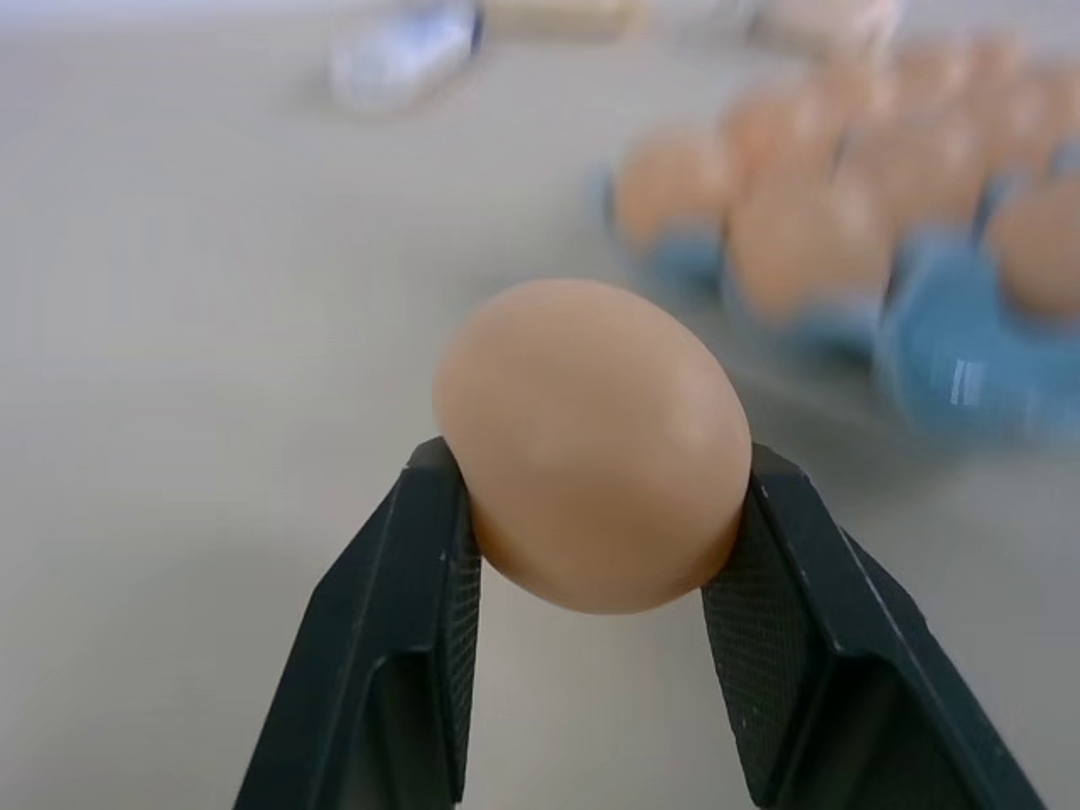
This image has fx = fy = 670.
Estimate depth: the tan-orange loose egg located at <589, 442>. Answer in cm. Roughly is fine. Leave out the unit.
7
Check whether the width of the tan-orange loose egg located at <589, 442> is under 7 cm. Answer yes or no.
yes
